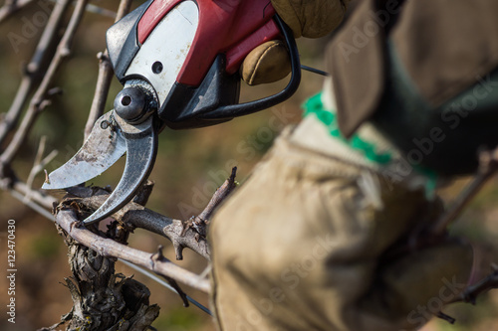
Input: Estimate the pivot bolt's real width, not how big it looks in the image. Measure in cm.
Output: Maybe 2.0 cm.
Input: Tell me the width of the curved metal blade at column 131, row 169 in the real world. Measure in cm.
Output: Just about 1.5 cm.
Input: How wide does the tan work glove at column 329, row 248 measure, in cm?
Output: 11.7 cm, roughly.
